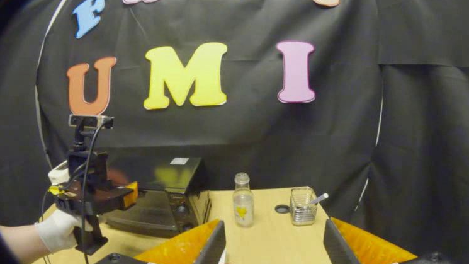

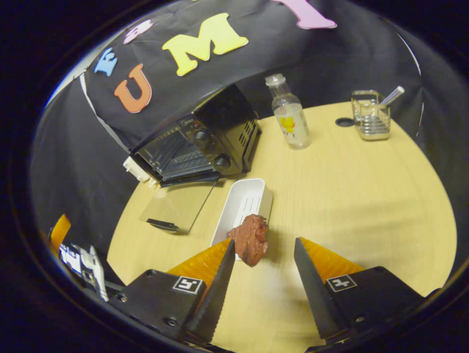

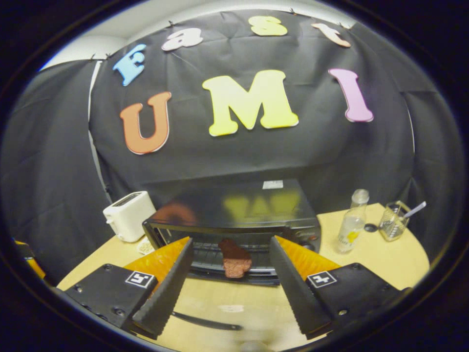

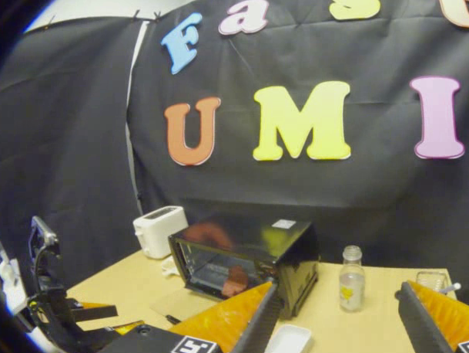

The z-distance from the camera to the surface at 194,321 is 4.0 inches.
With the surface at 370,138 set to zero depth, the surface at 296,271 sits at -6.9 inches.
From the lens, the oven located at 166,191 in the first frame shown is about 17.7 inches away.
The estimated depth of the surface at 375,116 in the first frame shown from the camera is 30.7 inches.
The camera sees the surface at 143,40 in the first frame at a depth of 29.9 inches.
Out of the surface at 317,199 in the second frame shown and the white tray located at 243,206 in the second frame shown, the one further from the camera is the white tray located at 243,206 in the second frame shown.
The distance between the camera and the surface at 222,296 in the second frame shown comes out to 3.3 inches.
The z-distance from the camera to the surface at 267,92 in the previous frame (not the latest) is 21.2 inches.
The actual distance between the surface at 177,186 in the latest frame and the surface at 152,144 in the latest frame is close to 12.0 inches.
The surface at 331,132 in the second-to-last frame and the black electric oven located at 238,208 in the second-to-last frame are 20.4 inches apart.
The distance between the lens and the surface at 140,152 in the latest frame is 52.6 inches.
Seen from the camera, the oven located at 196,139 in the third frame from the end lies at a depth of 10.6 inches.
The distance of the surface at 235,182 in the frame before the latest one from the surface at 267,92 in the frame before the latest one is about 17.3 inches.
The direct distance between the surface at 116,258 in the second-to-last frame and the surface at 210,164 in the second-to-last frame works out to 22.9 inches.
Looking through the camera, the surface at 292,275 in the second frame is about 6.4 inches away.
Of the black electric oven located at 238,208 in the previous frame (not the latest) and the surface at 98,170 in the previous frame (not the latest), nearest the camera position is the black electric oven located at 238,208 in the previous frame (not the latest).
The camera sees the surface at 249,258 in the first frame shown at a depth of 16.3 inches.
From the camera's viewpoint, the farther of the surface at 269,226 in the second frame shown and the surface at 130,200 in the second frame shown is the surface at 130,200 in the second frame shown.
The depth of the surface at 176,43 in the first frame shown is 30.5 inches.
